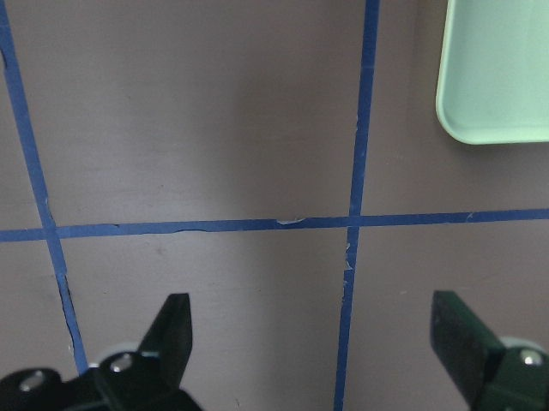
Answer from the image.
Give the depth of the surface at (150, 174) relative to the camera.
30.1 centimeters
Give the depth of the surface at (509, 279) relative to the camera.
37.1 centimeters
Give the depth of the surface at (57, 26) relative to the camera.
25.8 centimeters
